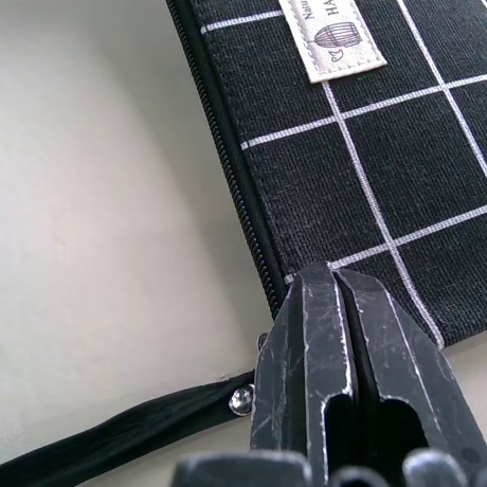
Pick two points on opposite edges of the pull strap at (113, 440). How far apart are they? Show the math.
Actual size ≈ 1.1 cm
Edge pixels: (106, 422), (124, 463)
Apparent size = sqrt((124 - 106)^2 + (463 - 422)^2) = 45 px
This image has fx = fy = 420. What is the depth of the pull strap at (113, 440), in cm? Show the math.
Distance from the camera = focal length * actual size / apparent size = 420 * 1.1 / 45 = 10.3 cm
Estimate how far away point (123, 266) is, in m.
0.126
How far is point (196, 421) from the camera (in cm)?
10.8
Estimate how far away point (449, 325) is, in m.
0.111
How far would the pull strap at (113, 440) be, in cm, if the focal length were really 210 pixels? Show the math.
Distance from the camera = focal length * actual size / apparent size = 210 * 1.1 / 45 = 5.1 cm
